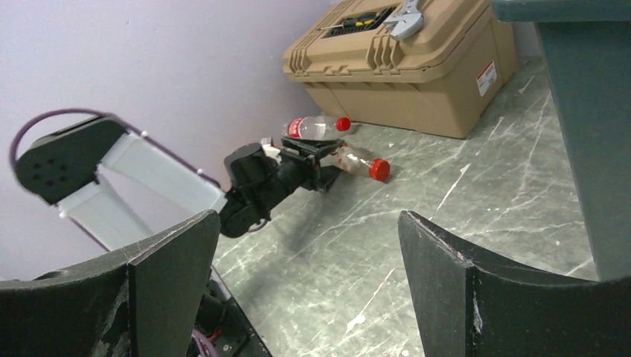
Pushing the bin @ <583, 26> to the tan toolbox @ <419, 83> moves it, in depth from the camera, farther
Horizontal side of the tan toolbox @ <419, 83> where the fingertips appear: left
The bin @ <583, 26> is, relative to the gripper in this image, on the right.
